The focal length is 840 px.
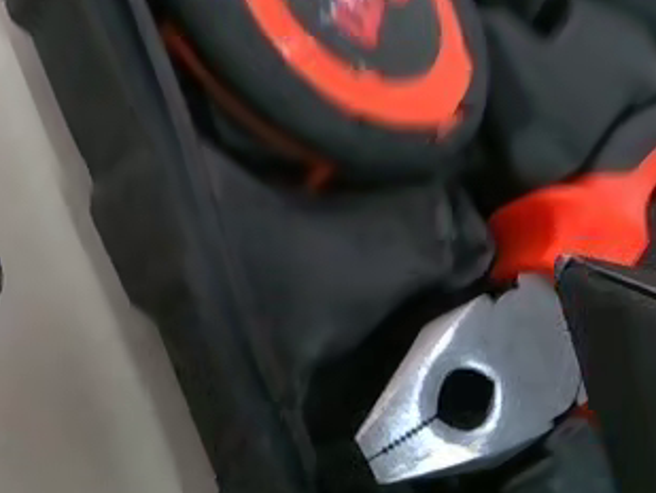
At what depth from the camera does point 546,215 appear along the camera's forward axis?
0.146 meters

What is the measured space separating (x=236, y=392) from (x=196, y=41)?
0.049 meters

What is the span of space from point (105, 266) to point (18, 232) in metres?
0.014

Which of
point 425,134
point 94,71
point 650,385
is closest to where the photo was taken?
point 650,385

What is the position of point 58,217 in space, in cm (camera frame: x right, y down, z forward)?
(-4.0, -0.4, 12.1)

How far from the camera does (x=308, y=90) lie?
12.1 cm

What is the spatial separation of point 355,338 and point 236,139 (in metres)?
0.033

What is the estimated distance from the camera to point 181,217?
10.1 centimetres

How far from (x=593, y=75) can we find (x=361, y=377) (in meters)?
0.086

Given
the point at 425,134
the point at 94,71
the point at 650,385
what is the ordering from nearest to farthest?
1. the point at 650,385
2. the point at 94,71
3. the point at 425,134

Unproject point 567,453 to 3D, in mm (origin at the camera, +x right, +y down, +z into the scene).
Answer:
(33, 29, 122)

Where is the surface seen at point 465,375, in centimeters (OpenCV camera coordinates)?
(1.9, 1.8, 12.1)

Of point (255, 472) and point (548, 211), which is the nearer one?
point (255, 472)

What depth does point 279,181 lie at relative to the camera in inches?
4.79

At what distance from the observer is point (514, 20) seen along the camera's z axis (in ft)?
0.543

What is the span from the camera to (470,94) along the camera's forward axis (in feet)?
0.466

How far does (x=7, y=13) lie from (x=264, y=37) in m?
0.044

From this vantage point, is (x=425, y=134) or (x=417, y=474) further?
(x=425, y=134)

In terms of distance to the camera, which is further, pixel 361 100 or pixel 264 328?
pixel 361 100

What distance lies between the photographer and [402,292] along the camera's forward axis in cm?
12.2

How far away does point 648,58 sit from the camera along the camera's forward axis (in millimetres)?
181

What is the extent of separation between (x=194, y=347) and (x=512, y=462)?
4.8 cm

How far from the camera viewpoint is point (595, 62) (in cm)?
17.2
